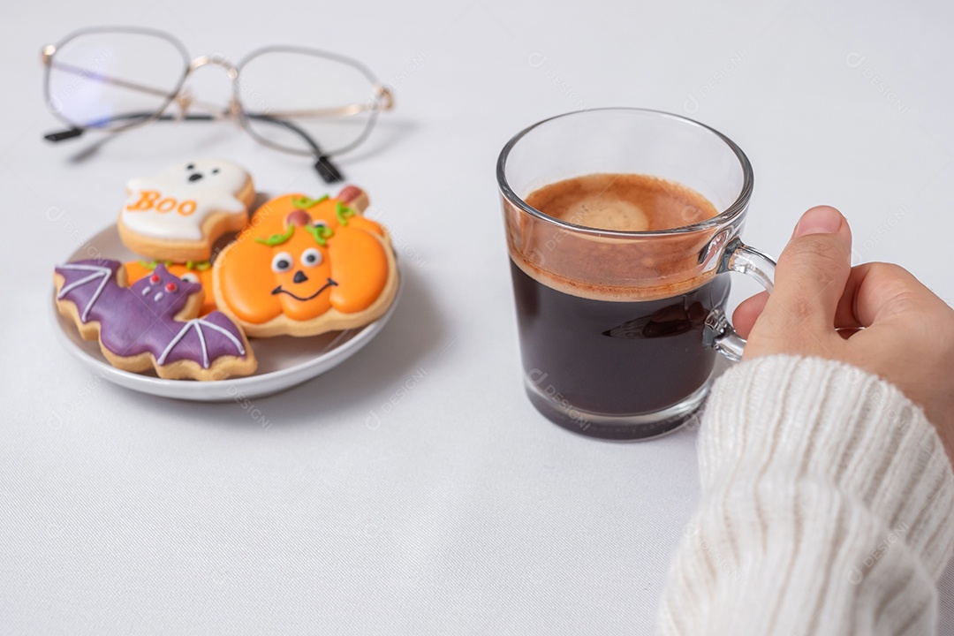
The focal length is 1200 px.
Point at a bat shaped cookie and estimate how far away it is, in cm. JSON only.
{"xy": [152, 321], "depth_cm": 38.4}
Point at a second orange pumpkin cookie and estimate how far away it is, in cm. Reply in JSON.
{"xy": [307, 268], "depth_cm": 40.1}
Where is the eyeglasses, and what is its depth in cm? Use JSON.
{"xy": [257, 101], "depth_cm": 56.9}
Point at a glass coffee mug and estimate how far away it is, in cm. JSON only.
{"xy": [617, 279], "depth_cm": 34.7}
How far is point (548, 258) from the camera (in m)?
0.354
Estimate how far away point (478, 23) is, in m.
0.627
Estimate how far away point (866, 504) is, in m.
0.288
